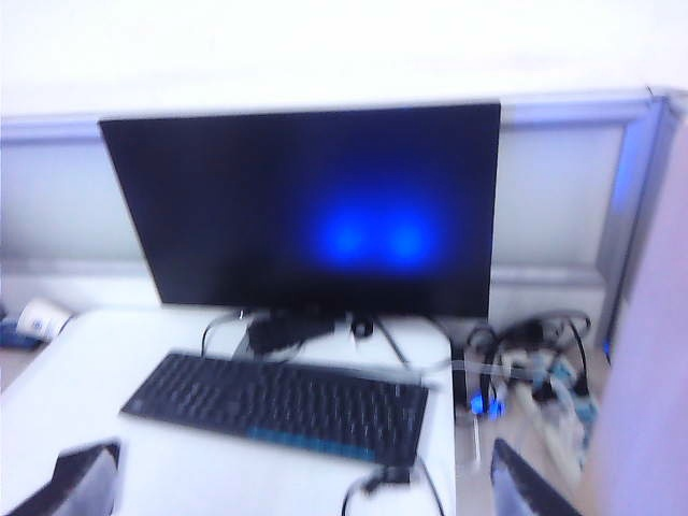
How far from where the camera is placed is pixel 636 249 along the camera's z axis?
0.715 meters

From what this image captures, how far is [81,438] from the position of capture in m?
0.709

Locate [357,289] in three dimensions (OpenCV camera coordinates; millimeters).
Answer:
(11, 51, 740)

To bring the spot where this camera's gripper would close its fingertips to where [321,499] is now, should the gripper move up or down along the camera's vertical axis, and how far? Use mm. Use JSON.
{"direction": "down", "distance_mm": 260}

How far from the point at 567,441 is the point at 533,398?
0.286 feet

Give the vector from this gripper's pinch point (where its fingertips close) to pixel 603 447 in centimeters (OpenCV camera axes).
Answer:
(26.2, 15.4, 39.5)

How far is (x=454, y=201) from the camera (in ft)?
2.073

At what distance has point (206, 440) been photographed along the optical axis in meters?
0.690

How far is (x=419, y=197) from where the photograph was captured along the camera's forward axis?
639 millimetres

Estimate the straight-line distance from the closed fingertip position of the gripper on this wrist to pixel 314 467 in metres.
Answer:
0.594

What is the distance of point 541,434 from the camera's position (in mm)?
707

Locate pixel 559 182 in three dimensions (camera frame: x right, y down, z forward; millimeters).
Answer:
(313, -111, 734)

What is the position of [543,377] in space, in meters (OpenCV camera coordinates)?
(0.290, 0.183, 0.738)

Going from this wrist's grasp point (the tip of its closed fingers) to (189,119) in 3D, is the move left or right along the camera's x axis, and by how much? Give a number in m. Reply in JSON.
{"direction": "left", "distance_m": 0.202}

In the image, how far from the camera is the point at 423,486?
603 mm

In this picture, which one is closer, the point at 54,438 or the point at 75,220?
the point at 54,438

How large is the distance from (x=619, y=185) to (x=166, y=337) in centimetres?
78.7

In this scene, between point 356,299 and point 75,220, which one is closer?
point 356,299

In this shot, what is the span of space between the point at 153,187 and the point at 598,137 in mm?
639

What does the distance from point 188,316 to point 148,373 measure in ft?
0.492

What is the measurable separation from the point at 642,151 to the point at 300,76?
18.83 inches

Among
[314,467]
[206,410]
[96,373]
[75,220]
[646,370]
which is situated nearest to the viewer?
[646,370]

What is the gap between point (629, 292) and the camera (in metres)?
0.744

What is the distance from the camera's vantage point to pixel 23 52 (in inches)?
29.38

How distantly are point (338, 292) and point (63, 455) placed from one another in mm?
446

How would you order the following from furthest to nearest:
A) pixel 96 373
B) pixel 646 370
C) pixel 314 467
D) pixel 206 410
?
pixel 96 373 > pixel 206 410 > pixel 314 467 > pixel 646 370
